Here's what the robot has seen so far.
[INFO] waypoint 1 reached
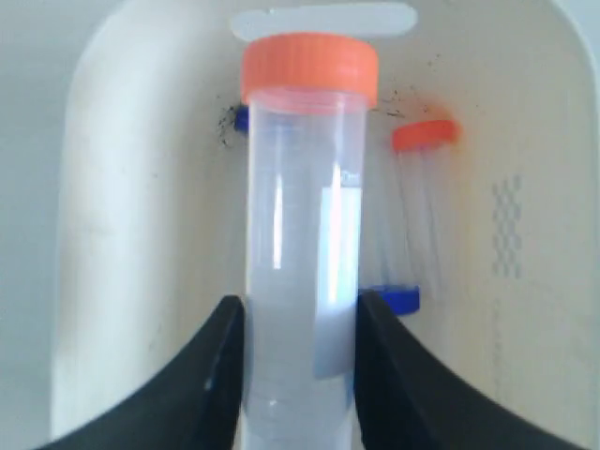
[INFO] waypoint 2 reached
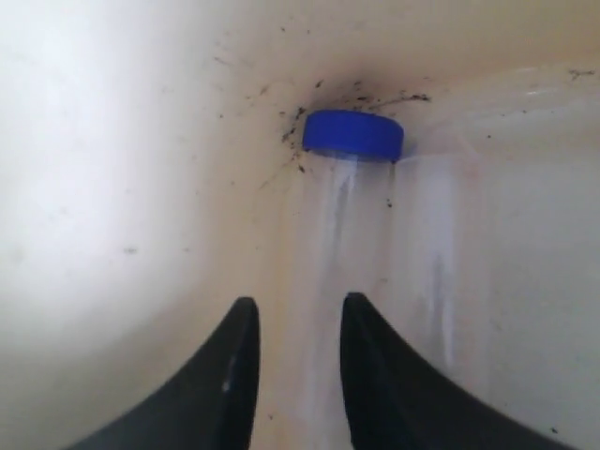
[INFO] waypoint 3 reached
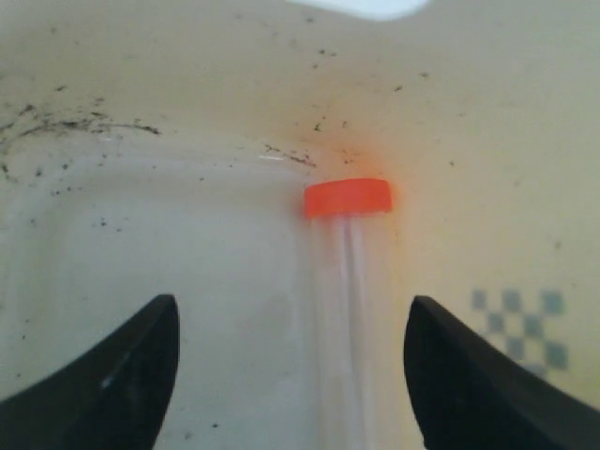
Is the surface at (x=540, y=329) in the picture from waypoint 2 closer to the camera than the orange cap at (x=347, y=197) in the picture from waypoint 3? Yep
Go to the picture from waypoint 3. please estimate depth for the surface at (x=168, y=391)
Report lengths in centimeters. 10.0 cm
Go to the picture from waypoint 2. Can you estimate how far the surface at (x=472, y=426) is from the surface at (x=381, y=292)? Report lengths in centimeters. 10.1 cm
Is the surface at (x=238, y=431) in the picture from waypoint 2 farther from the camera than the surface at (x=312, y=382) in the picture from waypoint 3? Nope
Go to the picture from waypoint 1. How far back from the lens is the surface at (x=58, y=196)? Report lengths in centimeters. 32.5 cm
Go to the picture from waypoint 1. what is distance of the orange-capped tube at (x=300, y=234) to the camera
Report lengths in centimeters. 9.9 cm
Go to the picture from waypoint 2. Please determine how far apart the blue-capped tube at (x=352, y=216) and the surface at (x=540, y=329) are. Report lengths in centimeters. 7.0 cm
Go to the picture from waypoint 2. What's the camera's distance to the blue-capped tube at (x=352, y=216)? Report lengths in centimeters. 17.2 cm
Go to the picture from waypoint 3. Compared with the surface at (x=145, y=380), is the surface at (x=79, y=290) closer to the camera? Nope
